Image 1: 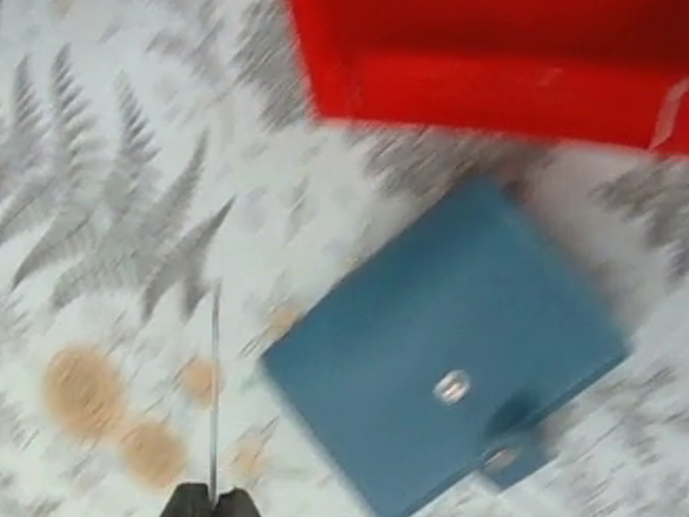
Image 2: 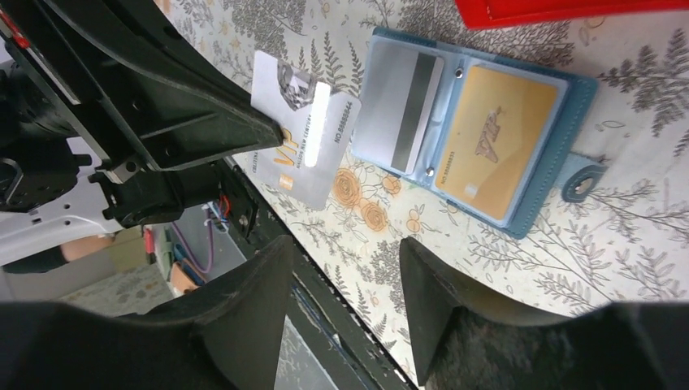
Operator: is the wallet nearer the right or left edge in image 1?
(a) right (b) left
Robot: a
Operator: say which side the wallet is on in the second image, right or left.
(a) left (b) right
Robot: b
